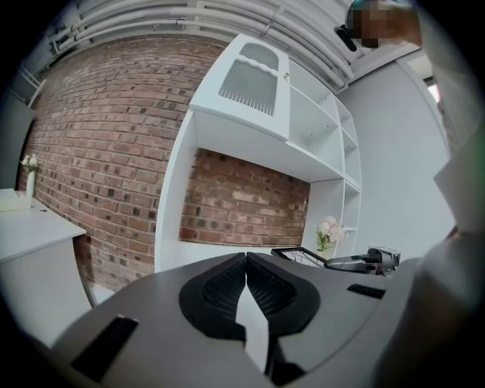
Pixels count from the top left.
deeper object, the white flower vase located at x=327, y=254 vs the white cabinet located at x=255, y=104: the white flower vase
